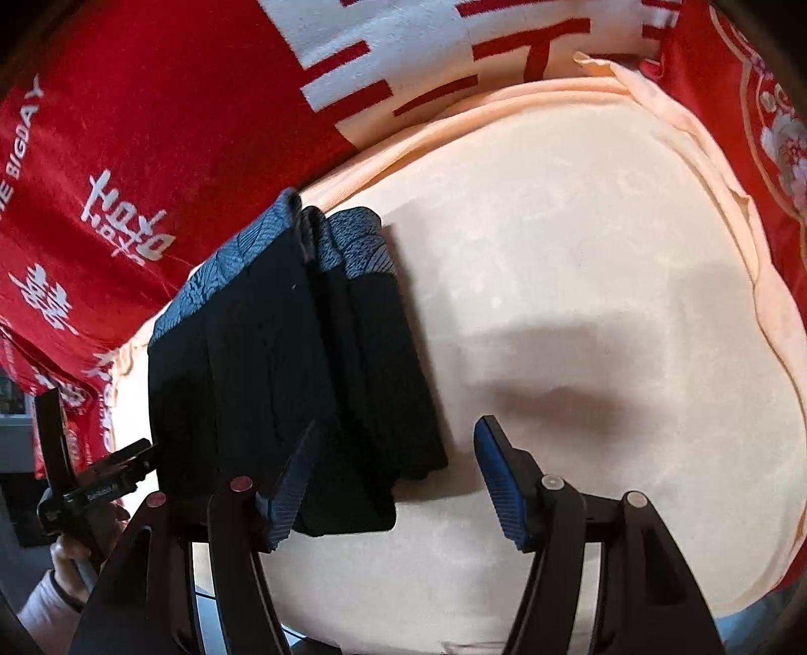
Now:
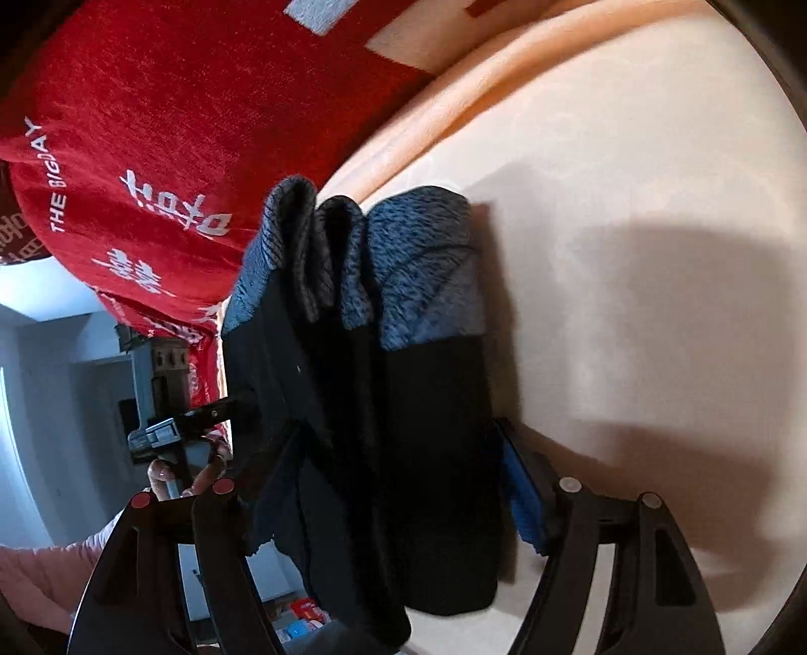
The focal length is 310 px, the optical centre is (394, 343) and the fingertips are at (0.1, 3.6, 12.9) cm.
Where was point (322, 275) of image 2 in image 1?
[309, 242]
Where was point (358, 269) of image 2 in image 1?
[330, 240]
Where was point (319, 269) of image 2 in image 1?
[307, 239]
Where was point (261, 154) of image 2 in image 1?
[232, 179]
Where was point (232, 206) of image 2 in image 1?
[180, 229]
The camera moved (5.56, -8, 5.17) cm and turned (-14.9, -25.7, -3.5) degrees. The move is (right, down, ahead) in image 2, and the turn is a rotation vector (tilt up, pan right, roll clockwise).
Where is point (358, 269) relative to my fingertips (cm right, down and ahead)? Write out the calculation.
Same point in image 1: (330, 240)
Lens distortion: small
With the camera's turn undone = (330, 240) rotated by (14.9, 25.7, 3.5) degrees = (484, 136)
Disparity in y = 136 - 269 = -133 px
Pixels from centre = 136 - 343 = -207 px
Depth = (focal length × move down - pixels from centre × move ahead) / disparity = (310 × (-8) - (-207) × 5.17) / (-133) = (-2480 - (-1070.19)) / (-133) = -1409.81 / (-133) = 10.6 cm
Right of the camera = (x - centre x) × depth / focal length = (358 - 394) × 10.6 / 310 = -1.2 cm
Down from the camera = (y - centre y) × depth / focal length = (269 - 343) × 10.6 / 310 = -2.5 cm
From the fingertips = (right, down, depth) - fingertips = (-1.2, -2.5, 10.6) - (0.1, 3.6, 12.9) = (-1.3, -6.1, -2.3) cm
Between the fingers? no
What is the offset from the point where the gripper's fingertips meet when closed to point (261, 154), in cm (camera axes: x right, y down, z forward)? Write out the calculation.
Same point in image 1: (232, 179)
Lens distortion: too large to triangulate
Depth ≈ 18.4 cm
Right of the camera ≈ -9.9 cm
Down from the camera ≈ -14.0 cm
From the fingertips = (right, down, depth) - fingertips = (-9.9, -14.0, 18.4) - (0.1, 3.6, 12.9) = (-10.0, -17.6, 5.5) cm
Between the fingers? no
